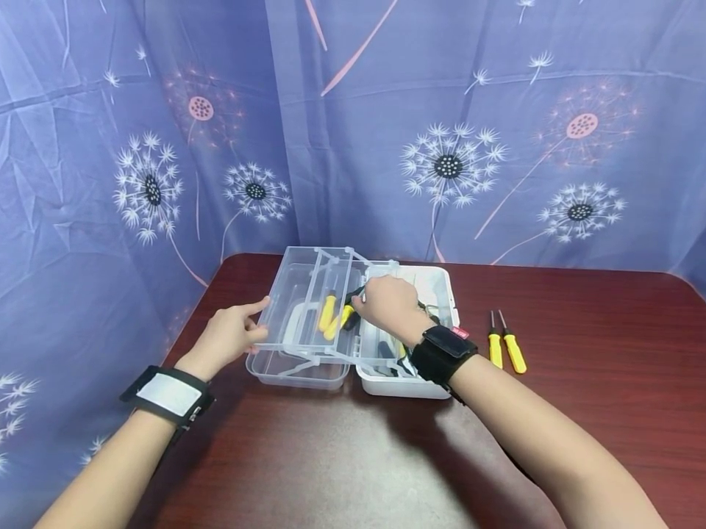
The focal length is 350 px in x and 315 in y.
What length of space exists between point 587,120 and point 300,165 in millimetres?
462

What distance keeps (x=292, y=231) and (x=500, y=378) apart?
52.8 cm

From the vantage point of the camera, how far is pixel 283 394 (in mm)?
550

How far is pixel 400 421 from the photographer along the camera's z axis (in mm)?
512

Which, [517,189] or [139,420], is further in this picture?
[517,189]

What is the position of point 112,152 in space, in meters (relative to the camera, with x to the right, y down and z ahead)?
(-0.287, -0.148, 0.414)

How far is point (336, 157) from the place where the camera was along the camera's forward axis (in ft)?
1.99

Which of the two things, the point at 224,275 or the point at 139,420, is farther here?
the point at 224,275

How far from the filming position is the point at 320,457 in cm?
47.3

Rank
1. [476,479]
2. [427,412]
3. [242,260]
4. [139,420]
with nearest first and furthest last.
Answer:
[139,420] < [476,479] < [427,412] < [242,260]

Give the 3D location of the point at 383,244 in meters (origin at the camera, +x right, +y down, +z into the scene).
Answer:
(0.067, -0.048, 0.766)

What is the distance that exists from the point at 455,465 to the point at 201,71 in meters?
0.73

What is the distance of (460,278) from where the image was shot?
0.78 m

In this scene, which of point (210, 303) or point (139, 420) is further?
point (210, 303)

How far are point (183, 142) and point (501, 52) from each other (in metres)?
0.50

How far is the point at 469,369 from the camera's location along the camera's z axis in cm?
37.2

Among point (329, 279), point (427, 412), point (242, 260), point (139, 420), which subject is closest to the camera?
point (139, 420)

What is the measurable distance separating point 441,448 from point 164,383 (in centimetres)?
37.0

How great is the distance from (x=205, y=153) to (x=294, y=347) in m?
0.42

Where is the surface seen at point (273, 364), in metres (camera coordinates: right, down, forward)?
(-0.136, 0.190, 0.601)

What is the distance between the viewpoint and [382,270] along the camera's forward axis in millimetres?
660

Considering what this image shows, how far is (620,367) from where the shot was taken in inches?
22.20

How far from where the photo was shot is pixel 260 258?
81.8 cm
